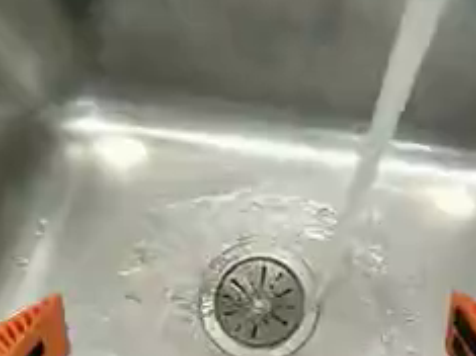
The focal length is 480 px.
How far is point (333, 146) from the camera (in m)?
0.472
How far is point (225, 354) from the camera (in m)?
0.435
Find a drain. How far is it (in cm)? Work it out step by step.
Pixel: (260, 316)
Edge pixels: (201, 307), (312, 307)
Size in the image = 312 − 201 = 111 px
Physical size ≈ 10.4 cm
Distance from the camera = focal length × physical size ÷ size in the image = 480 × 10.4 ÷ 111 = 45.0 cm
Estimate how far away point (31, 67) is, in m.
0.424
